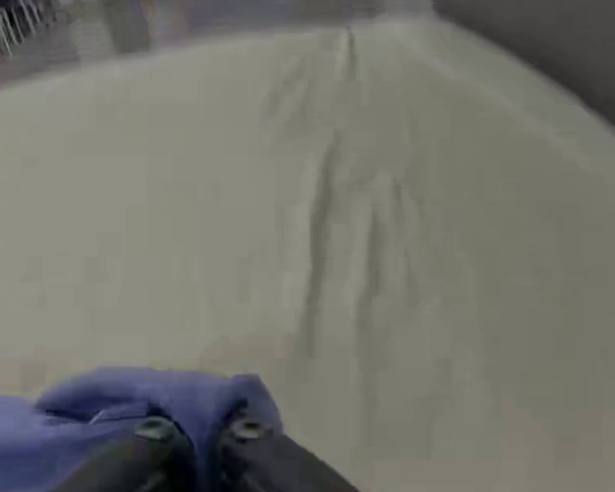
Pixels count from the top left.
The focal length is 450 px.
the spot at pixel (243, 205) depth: 52 cm
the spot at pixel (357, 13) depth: 340 cm
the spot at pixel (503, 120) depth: 63 cm
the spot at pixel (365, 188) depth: 53 cm
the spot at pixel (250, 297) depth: 41 cm
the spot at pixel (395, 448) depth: 30 cm
